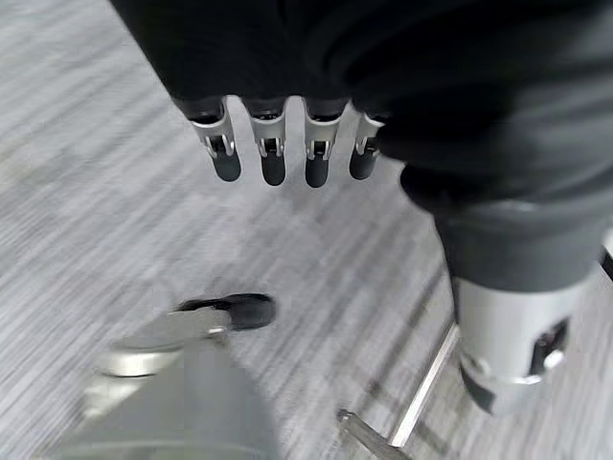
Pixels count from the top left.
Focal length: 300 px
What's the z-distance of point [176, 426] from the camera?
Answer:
Around 18.7 centimetres.
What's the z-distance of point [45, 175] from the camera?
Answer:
Around 53.4 centimetres.
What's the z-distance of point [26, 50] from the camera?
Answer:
Around 55.1 centimetres.
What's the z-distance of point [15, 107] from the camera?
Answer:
Around 53.3 centimetres.
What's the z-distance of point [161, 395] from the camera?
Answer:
Around 20.1 centimetres.
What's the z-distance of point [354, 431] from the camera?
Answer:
Around 61.7 centimetres.
